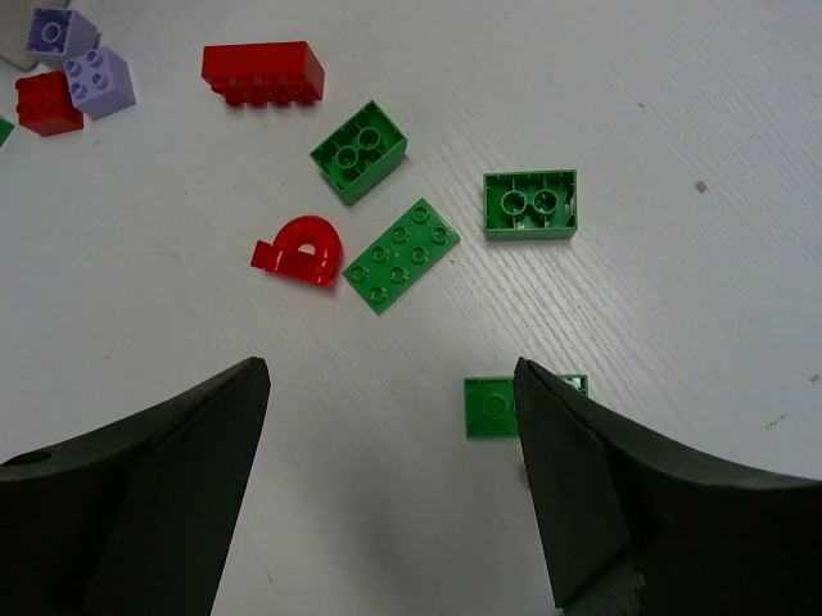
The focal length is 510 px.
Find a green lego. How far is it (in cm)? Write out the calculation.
Location: (406, 250)
Edge pixels: (360, 294), (440, 219)
Span in the image = √((440 − 360)² + (294 − 219)²) = 110 px
Physical span ≈ 6.2 cm
Depth = focal length × physical span ÷ span in the image = 510 × 6.2 ÷ 110 = 28.7 cm
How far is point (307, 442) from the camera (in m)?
0.293
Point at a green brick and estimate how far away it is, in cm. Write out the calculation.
Location: (355, 159)
Edge pixels: (329, 181), (393, 125)
Span in the image = √((393 − 329)² + (181 − 125)²) = 85 px
Physical span ≈ 4.8 cm
Depth = focal length × physical span ÷ span in the image = 510 × 4.8 ÷ 85 = 28.8 cm
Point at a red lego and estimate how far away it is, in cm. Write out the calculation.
Location: (258, 73)
Edge pixels: (203, 77), (324, 72)
Span in the image = √((324 − 203)² + (77 − 72)²) = 121 px
Physical span ≈ 7.0 cm
Depth = focal length × physical span ÷ span in the image = 510 × 7.0 ÷ 121 = 29.5 cm
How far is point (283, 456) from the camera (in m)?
0.295
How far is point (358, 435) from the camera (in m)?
0.288
